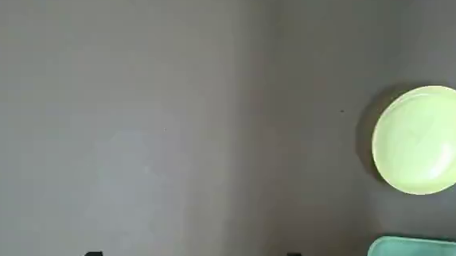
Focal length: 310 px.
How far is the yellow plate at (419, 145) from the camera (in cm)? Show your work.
Actual span ≈ 18.4 cm
Edges: (418, 87), (418, 194)
Span in the image = 194 − 87 = 107 px
Depth = focal length × actual span / span in the image = 310 × 18.4 / 107 = 53.3 cm
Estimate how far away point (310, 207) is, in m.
0.554
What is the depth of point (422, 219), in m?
0.562
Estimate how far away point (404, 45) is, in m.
0.508
